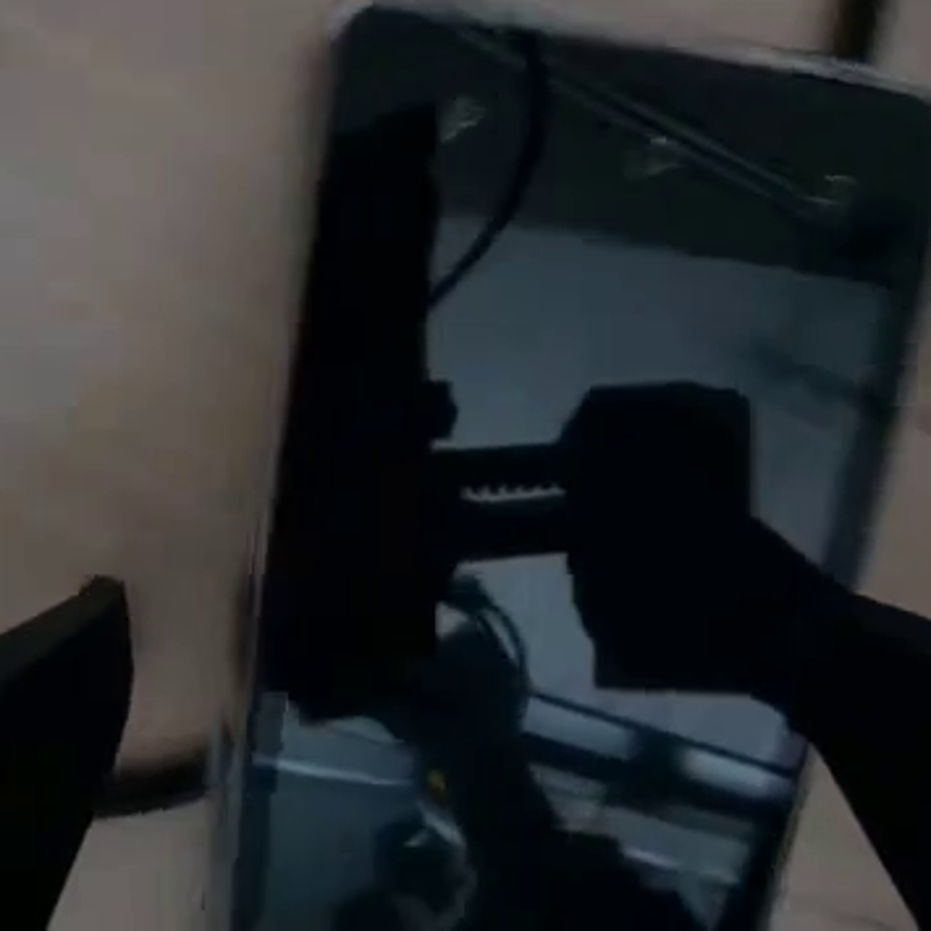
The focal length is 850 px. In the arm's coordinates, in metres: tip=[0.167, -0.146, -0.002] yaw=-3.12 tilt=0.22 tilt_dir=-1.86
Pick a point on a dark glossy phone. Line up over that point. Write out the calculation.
Dark glossy phone: at (586, 436)
Where the gripper would land: (458, 606)
Gap right in the image ~ 0.014 m
Gap up in the image ~ 0.023 m
Image right, in the arm's axes = (cos(yaw), sin(yaw)) = (cos(-3.12), sin(-3.12)) = (-1.000, -0.022)
Image up, in the arm's axes = (-sin(yaw), cos(yaw)) = (0.022, -1.000)
Move = gap right * image right + gap up * image up = 0.014 * (-1.000, -0.022) + 0.023 * (0.022, -1.000) = (-0.013, -0.023) m
Target = tip + move = (0.167, -0.146) + (-0.013, -0.023) = (0.154, -0.169) m
Length of the move = sqrt((-0.013)**2 + (-0.023)**2) = 0.026 m
Lined up already (within 0.02 m)? 0.026 >= 0.02, so no
